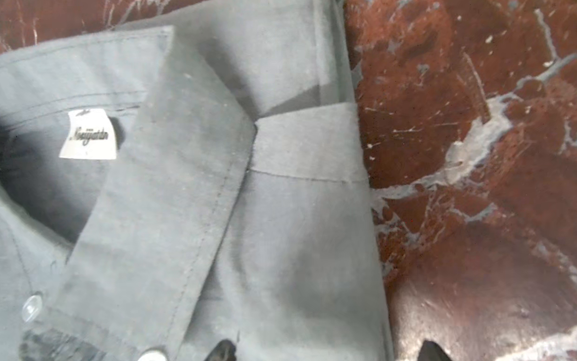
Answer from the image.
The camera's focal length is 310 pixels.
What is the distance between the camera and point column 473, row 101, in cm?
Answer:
12.3 cm
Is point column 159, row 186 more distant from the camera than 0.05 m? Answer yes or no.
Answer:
Yes
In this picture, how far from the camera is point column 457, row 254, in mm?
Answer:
128 mm
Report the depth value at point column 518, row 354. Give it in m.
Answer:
0.120 m
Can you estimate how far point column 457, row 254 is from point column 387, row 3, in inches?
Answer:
4.3 in
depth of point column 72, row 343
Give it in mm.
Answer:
138 mm
